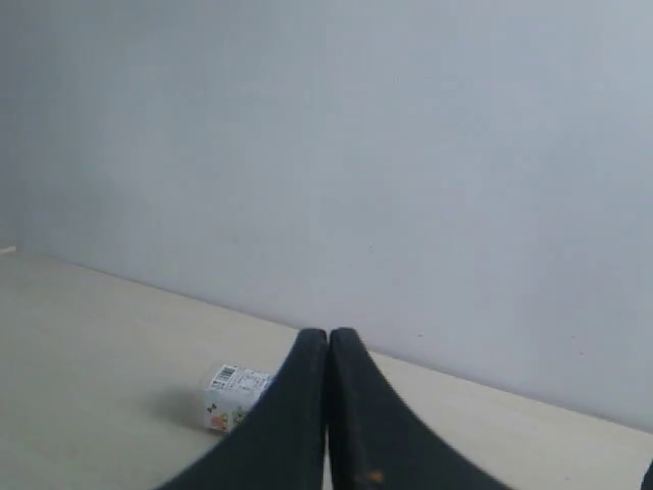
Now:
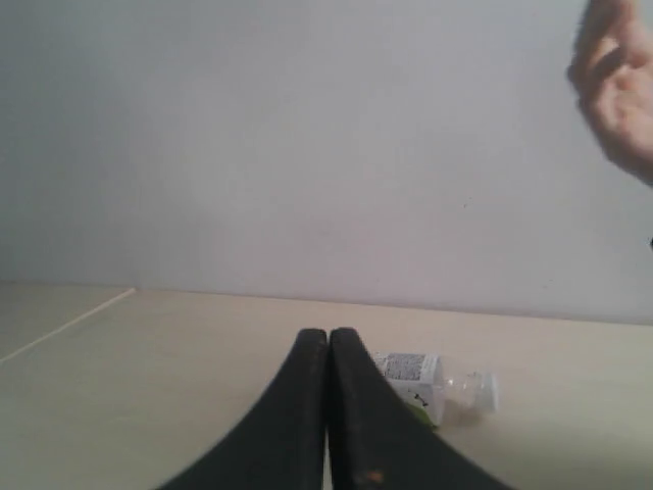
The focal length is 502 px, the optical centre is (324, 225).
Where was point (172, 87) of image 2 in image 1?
[112, 57]
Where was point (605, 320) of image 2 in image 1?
[463, 374]
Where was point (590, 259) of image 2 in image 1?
[462, 320]
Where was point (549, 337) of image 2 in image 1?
[414, 381]
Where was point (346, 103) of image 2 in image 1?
[284, 125]
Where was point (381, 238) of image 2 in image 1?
[287, 258]
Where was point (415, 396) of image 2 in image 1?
hidden
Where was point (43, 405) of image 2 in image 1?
out of view
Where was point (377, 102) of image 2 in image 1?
[313, 133]
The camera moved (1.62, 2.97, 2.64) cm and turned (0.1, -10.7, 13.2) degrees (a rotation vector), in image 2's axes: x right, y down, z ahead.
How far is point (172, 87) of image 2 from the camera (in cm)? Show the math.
In image 1: (112, 57)
Lens distortion: small
Without the rotation = (112, 57) rotated by (-0.1, 10.7, -13.2) degrees = (185, 108)
Shift in y = 108 - 87 = 21 px
Pixels from centre = 108 - 225 = -117 px
Depth = (focal length × move down - pixels from centre × move ahead) / shift = (502 × 2.97 - (-117) × 2.64) / 21 = (1490.94 - (-308.88)) / 21 = 1799.82 / 21 = 85.7 cm
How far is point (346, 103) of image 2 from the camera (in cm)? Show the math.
In image 1: (284, 125)
Lens distortion: small
Without the rotation = (284, 125) rotated by (-0.1, 10.7, -13.2) degrees = (355, 127)
Shift in y = 127 - 103 = 24 px
Pixels from centre = 127 - 225 = -98 px
Depth = (focal length × move down - pixels from centre × move ahead) / shift = (502 × 2.97 - (-98) × 2.64) / 24 = (1490.94 - (-258.72)) / 24 = 1749.66 / 24 = 72.9 cm
